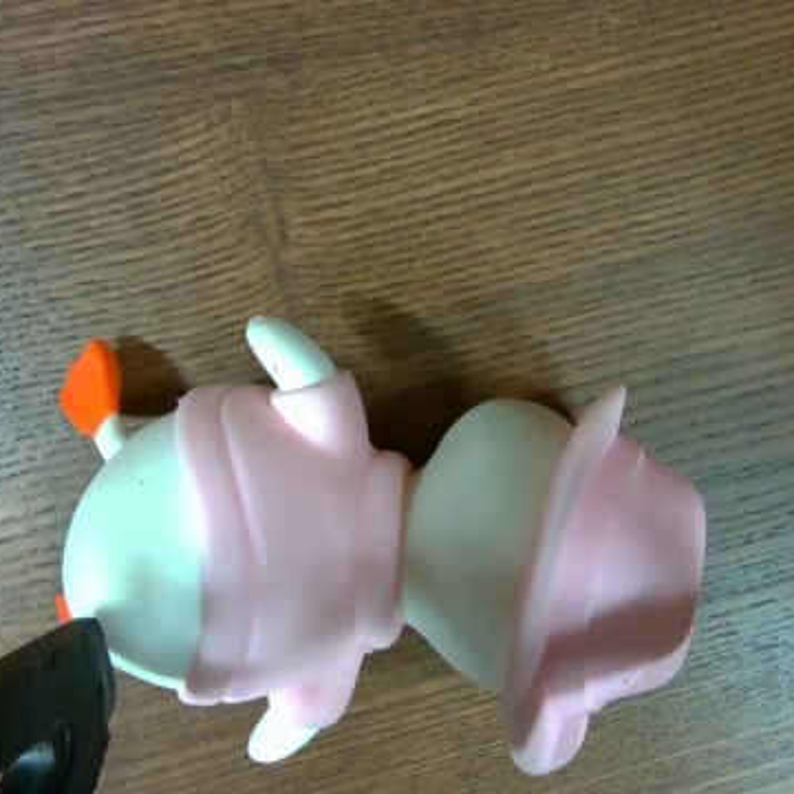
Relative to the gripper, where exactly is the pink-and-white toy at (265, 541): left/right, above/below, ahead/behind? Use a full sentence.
The hand-frame displacement from the fingertips to the pink-and-white toy is 0.031 m to the left, 0.006 m up and 0.017 m forward.
